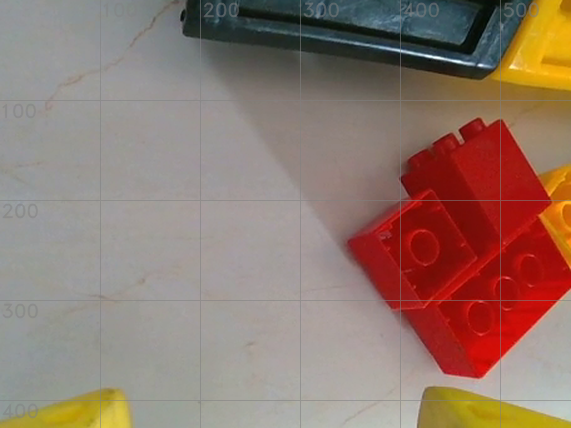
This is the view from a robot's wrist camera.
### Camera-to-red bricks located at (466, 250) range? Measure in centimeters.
18.0

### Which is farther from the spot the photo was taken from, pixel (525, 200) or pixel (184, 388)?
pixel (525, 200)

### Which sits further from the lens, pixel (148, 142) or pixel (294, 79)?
pixel (294, 79)

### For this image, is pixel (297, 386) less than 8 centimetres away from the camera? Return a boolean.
False

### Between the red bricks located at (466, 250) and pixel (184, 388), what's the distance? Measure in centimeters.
11.0

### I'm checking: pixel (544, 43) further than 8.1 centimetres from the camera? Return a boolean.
True

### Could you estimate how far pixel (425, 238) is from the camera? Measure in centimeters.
17.8

